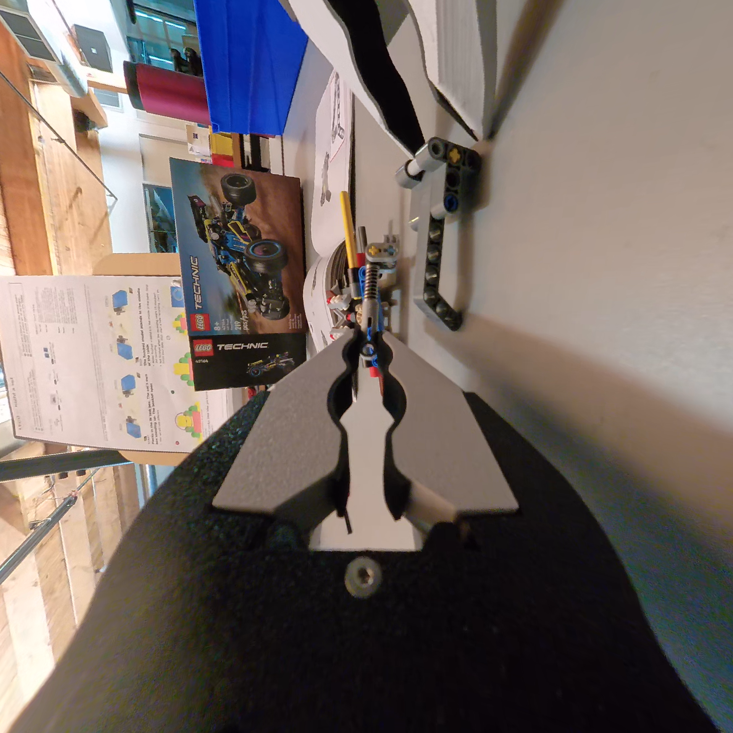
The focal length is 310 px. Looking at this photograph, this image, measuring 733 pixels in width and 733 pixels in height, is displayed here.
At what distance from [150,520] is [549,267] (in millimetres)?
119

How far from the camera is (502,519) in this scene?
0.063m

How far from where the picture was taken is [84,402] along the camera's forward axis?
0.515 metres

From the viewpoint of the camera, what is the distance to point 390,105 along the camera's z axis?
0.119m

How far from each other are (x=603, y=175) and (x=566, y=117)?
0.023m

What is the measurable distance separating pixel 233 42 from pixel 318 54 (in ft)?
0.314

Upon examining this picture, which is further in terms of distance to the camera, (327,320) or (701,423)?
(327,320)

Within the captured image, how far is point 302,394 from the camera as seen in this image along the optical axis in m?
0.095

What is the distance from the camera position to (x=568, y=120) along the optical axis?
0.084 m

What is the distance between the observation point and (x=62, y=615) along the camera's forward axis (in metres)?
4.186

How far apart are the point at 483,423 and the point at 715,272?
5.6 cm

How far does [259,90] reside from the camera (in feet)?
1.246

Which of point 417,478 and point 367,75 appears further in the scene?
point 367,75

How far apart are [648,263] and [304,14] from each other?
5.53 inches

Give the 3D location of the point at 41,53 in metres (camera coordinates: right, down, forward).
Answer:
(-3.860, -3.715, 3.652)

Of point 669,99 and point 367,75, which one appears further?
point 367,75

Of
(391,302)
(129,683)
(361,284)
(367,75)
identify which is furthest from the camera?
(391,302)

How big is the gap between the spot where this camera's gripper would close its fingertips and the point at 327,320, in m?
0.102

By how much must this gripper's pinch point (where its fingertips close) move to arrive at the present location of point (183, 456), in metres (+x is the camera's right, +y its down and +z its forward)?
(-0.304, 0.164, 0.358)

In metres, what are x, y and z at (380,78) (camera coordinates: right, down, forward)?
(0.005, -0.108, 0.115)

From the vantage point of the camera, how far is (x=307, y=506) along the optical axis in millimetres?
67

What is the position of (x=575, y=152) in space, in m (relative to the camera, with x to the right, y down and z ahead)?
(0.057, -0.058, 0.083)

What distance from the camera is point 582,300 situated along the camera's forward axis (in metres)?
0.084

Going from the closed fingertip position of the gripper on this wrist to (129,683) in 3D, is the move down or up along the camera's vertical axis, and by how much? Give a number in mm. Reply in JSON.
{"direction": "down", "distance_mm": 55}

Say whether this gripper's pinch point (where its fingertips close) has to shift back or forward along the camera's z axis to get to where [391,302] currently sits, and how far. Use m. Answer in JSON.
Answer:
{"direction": "forward", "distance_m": 0.035}

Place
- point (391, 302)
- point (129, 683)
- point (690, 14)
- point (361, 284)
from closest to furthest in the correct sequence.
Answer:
1. point (129, 683)
2. point (690, 14)
3. point (361, 284)
4. point (391, 302)

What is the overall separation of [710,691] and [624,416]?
2.29 inches
